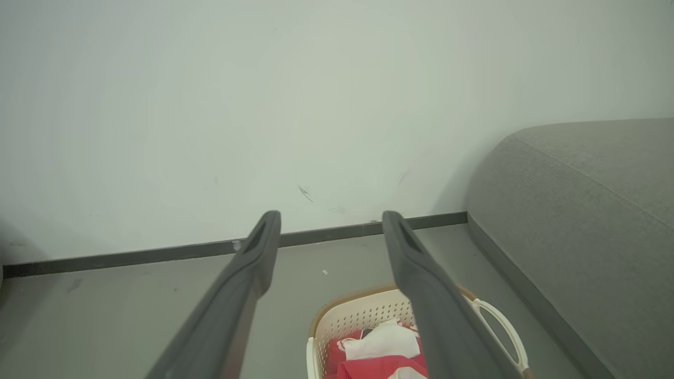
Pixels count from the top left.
* **closest between the clothing located at (381,350) and the point at (475,197):** the clothing located at (381,350)
* **measured depth of the basket located at (357,315):** 43.0 centimeters
* **camera-to-point at (425,195) distance:** 69.5 centimeters
* **distance from the clothing located at (381,350) to the basket located at (357,315):** 6.2 centimeters
* **sensor-to-point at (556,246) distance:** 41.8 centimeters
* **the point at (209,149) depth estimate:** 52.3 centimeters
* **depth at the point at (415,173):** 64.7 centimeters
